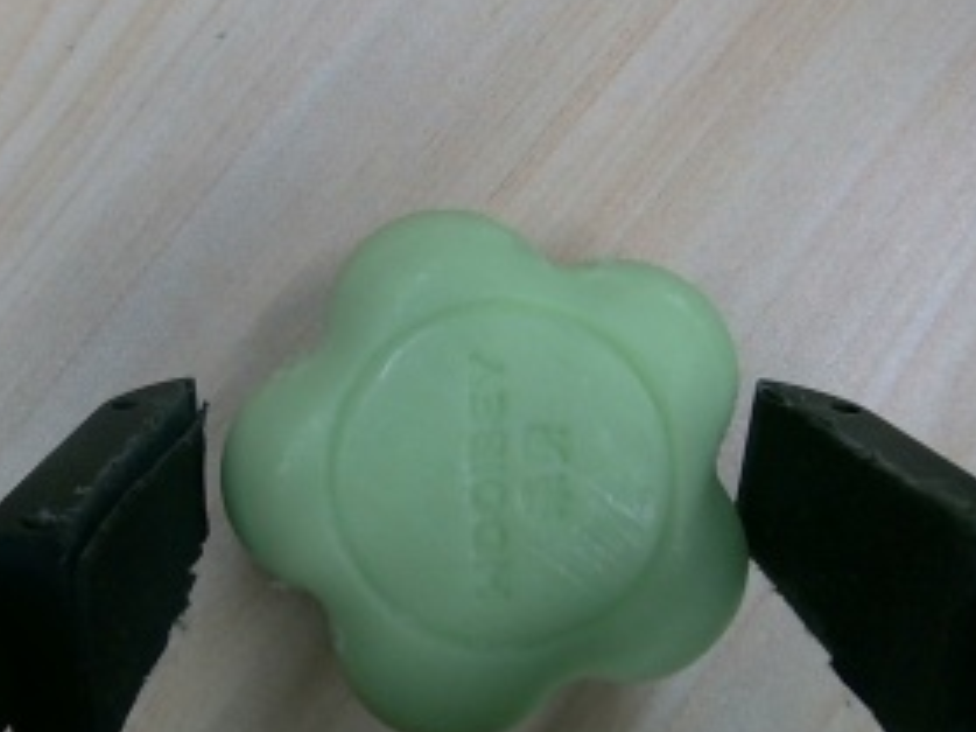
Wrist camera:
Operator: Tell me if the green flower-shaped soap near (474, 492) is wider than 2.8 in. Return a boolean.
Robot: False
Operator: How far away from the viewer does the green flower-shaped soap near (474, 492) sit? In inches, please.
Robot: 3.3 in or so.
